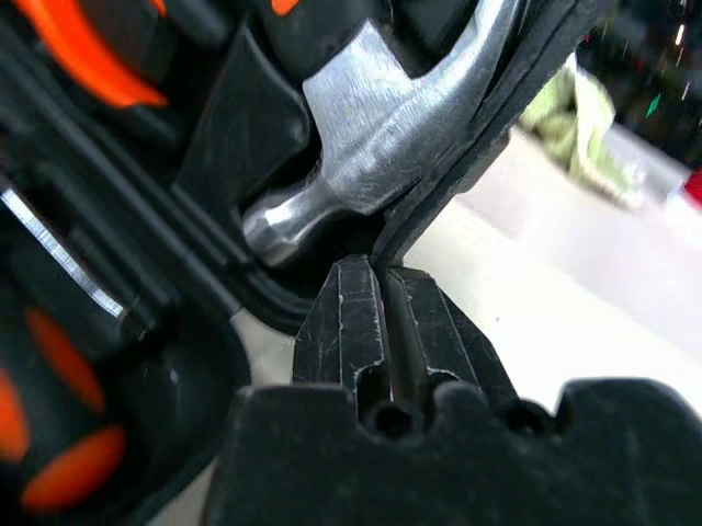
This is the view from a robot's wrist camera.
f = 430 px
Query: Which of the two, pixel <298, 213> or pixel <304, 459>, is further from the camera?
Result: Pixel <298, 213>.
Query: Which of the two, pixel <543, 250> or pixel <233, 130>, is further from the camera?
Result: Pixel <543, 250>.
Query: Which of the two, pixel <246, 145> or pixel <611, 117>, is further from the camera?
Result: Pixel <611, 117>.
